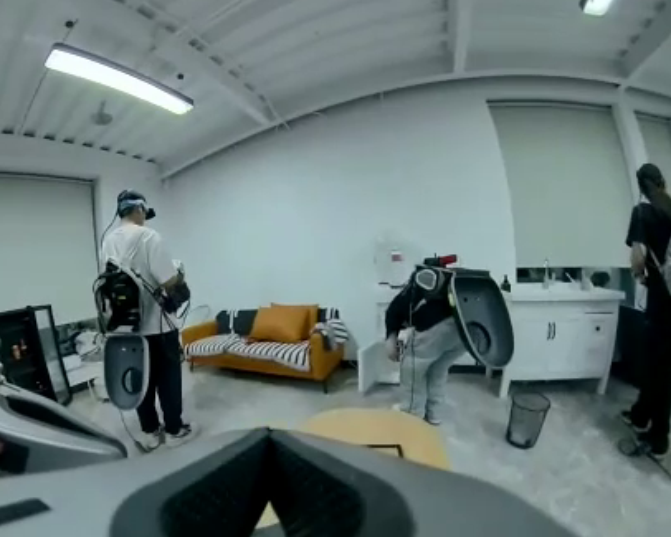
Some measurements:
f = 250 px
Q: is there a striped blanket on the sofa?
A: yes, there is
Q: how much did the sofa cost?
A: can't tell from the photo
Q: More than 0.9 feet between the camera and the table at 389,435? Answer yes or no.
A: Yes.
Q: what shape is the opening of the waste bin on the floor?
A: round
